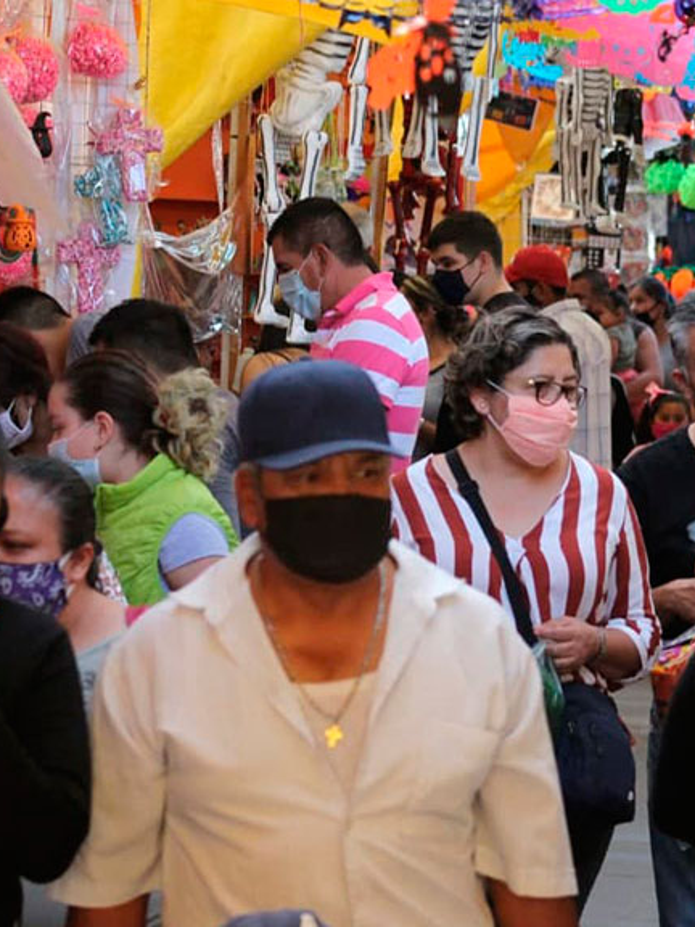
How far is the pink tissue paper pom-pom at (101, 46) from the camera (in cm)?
791.8
